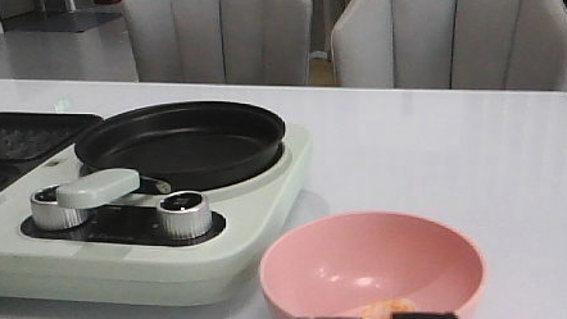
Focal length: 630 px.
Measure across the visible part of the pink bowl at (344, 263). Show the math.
Physical span ≈ 13.0 cm
Edges: (261, 275), (482, 263)
Apparent span = √((482 - 261)² + (275 - 263)²) = 221 px
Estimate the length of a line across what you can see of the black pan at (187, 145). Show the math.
Physical span ≈ 15.9 cm
Edges: (75, 150), (281, 143)
Apparent span = √((281 - 75)² + (150 - 143)²) = 206 px
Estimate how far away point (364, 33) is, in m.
1.275
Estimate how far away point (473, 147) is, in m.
0.696
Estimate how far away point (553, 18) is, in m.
1.185
